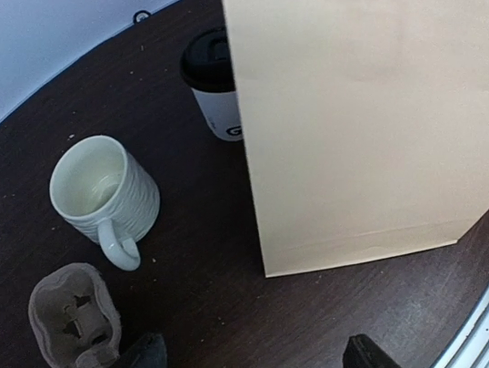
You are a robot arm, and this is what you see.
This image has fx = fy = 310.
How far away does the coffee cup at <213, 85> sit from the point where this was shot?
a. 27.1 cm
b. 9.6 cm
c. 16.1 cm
a
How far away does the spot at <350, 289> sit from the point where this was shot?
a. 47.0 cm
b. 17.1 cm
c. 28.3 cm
c
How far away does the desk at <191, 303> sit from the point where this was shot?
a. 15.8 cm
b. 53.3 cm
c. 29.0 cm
c
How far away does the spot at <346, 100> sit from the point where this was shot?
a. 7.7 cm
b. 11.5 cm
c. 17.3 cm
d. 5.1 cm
b
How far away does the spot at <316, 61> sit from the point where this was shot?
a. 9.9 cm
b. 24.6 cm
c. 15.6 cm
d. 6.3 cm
a
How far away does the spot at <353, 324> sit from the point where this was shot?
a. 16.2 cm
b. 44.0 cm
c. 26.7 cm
c
